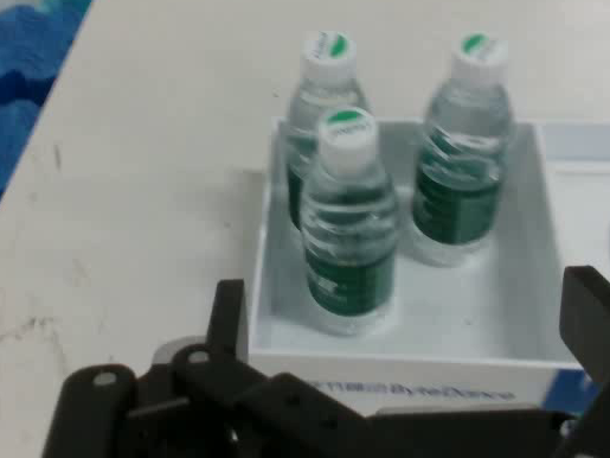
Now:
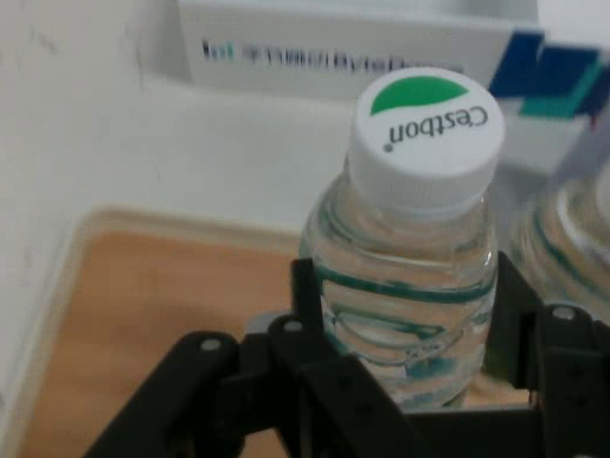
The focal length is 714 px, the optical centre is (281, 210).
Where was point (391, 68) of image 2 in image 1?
[446, 394]
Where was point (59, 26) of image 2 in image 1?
[134, 351]
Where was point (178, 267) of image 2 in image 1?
out of view
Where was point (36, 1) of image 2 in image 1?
[112, 327]
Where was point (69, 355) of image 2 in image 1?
out of view
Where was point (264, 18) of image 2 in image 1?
[326, 362]
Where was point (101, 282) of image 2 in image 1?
out of view
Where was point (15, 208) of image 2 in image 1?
out of view
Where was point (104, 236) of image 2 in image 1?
out of view
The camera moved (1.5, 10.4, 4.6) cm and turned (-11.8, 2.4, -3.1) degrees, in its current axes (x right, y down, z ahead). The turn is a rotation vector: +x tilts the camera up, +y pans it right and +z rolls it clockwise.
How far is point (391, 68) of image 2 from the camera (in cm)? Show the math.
Match in image 1: (446, 394)
Lens distortion: small
With the camera's turn undone = (446, 394) rotated by (11.8, -2.4, 3.1) degrees = (404, 250)
Disparity in y = 250 - 68 = 182 px
Pixels from centre = 250 - 210 = 40 px
Depth = (focal length * move down - pixels from centre * move ahead) / disparity = (714 * 10.4 - 40 * 4.6) / 182 = (7425.6 - 184) / 182 = 7241.6 / 182 = 39.8 cm
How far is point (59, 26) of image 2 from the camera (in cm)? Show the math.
Match in image 1: (134, 351)
Lens distortion: small
With the camera's turn undone = (134, 351) rotated by (11.8, -2.4, 3.1) degrees = (102, 194)
Disparity in y = 194 - 26 = 168 px
Pixels from centre = 194 - 210 = -16 px
Depth = (focal length * move down - pixels from centre * move ahead) / disparity = (714 * 10.4 - (-16) * 4.6) / 168 = (7425.6 - (-73.6)) / 168 = 7499.2 / 168 = 44.6 cm
